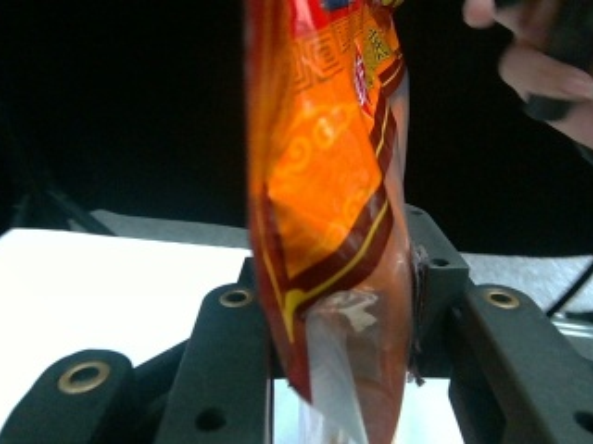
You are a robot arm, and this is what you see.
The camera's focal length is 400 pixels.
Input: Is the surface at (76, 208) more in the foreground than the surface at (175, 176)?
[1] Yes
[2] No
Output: 2
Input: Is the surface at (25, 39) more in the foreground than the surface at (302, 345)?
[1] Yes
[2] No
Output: 2
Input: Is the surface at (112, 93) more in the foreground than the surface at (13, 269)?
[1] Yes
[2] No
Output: 2
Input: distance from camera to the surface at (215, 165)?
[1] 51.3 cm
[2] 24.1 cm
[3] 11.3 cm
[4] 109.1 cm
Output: 4
